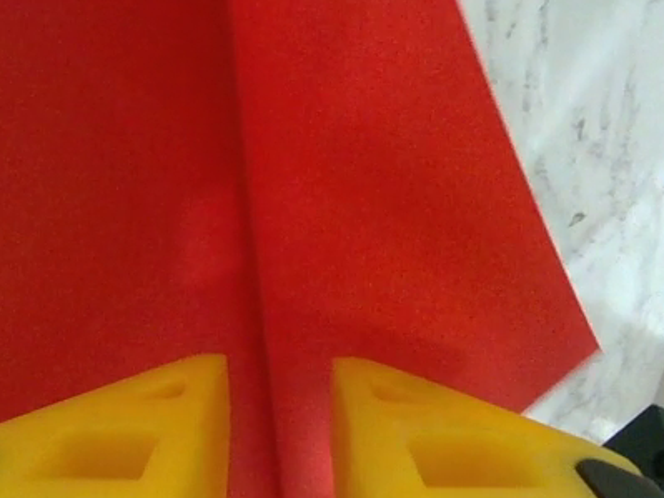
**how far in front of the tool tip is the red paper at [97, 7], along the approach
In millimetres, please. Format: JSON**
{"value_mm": 9}

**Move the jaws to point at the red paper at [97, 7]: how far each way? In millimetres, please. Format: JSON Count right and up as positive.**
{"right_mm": -22, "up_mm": 53}

